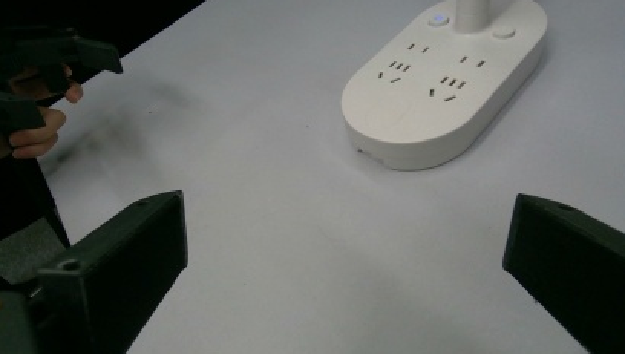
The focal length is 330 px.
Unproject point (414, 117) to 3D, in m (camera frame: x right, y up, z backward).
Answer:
(0.067, 0.039, -0.218)

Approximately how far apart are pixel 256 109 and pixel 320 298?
19.6 cm

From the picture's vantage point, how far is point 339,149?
263 mm

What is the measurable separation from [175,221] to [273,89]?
27.1 centimetres

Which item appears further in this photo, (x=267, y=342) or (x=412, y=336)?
(x=267, y=342)

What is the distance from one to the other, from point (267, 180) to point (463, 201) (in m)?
0.144

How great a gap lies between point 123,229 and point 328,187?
0.181 meters

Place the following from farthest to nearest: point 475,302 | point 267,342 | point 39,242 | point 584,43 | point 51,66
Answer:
point 39,242 → point 51,66 → point 584,43 → point 267,342 → point 475,302

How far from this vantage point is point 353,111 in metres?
0.238

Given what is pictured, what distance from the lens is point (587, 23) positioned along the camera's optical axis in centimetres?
26.0

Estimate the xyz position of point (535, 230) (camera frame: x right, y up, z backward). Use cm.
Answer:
(5.4, -1.3, -8.0)

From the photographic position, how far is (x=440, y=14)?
0.271m

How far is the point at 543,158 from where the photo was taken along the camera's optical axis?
20.7 centimetres

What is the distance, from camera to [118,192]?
31.6cm

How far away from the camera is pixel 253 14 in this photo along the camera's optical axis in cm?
45.2

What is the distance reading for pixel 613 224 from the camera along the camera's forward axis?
17.4 centimetres

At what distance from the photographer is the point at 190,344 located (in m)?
0.208

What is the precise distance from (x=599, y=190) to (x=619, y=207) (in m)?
0.012

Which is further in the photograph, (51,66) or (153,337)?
(51,66)

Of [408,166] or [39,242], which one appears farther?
[39,242]

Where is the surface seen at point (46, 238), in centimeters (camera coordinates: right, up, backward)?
(-90.3, -20.8, -111.8)

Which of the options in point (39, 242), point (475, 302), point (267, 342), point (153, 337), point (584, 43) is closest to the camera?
point (475, 302)

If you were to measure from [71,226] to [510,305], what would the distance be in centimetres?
35.4
